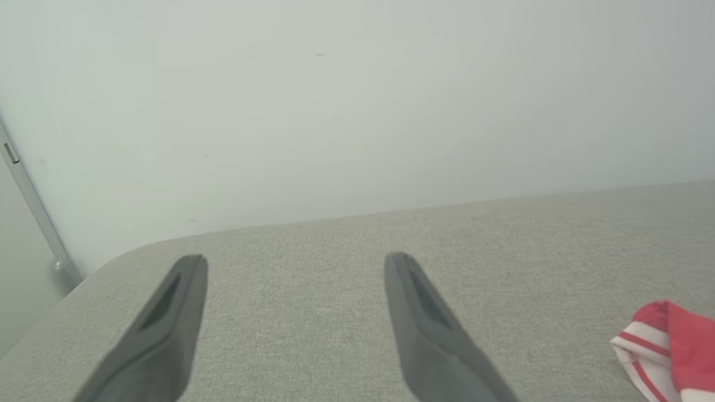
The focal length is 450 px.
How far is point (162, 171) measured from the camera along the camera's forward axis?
2.442 ft

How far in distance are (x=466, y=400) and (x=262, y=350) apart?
0.880 feet

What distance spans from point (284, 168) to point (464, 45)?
1.039ft

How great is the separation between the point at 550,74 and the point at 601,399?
49.9 centimetres

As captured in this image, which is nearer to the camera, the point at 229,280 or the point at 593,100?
the point at 229,280

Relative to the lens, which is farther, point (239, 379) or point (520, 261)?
point (520, 261)

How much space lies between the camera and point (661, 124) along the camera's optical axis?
0.654 m

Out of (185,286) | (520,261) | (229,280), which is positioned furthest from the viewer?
(229,280)

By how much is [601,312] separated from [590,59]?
0.442 m

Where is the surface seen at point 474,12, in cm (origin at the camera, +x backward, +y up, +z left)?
(-61.5, 24.4, -15.1)

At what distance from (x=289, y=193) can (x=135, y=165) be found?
272 millimetres

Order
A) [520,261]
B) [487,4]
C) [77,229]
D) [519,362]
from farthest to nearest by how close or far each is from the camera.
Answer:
[77,229], [487,4], [520,261], [519,362]

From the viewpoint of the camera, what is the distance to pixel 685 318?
0.237m

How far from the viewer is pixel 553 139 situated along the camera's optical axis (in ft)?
2.210

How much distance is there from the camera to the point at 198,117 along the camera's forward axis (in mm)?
701

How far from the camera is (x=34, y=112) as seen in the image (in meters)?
0.716

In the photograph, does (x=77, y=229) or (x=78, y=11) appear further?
(x=77, y=229)

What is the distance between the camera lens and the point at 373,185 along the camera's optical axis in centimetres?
72.4

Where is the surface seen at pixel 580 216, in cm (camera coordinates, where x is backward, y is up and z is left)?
(-42.9, -1.4, -20.3)

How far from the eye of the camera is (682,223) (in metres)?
0.390

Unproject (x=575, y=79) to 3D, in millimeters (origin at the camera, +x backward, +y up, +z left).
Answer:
(-639, 162, -290)

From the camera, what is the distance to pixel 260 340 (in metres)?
0.321

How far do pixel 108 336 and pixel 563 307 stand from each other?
358 mm
